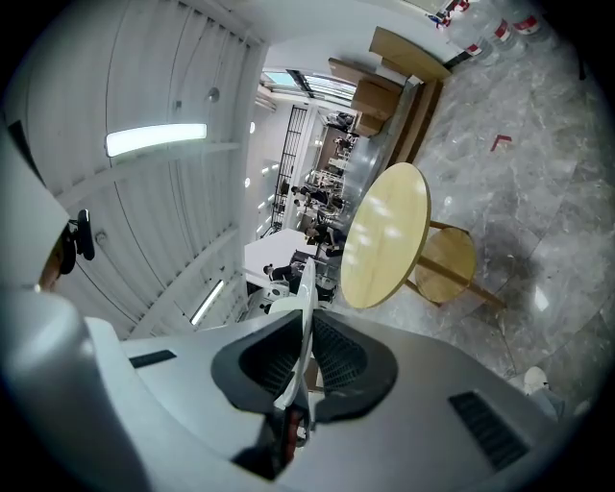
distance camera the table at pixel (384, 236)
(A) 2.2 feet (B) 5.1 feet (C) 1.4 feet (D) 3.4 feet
(C)

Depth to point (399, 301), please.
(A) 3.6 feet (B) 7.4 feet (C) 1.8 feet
(A)

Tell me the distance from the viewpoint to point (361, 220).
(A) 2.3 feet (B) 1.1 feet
(A)

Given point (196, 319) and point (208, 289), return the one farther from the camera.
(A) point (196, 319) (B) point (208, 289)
(B)

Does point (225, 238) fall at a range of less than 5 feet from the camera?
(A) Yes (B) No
(B)

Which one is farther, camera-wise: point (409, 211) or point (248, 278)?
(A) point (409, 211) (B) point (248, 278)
(B)

